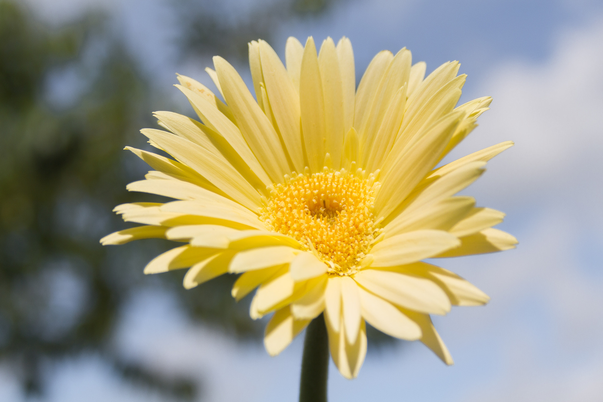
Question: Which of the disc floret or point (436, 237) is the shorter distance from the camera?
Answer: point (436, 237)

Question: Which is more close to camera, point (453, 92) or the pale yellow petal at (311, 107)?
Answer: point (453, 92)

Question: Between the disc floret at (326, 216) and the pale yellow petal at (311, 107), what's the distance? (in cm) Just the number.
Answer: 3

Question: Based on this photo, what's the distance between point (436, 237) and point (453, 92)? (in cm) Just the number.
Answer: 3

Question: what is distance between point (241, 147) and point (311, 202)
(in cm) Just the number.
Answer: 2

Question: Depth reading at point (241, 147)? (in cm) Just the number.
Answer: 16

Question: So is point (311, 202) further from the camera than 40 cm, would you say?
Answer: nope

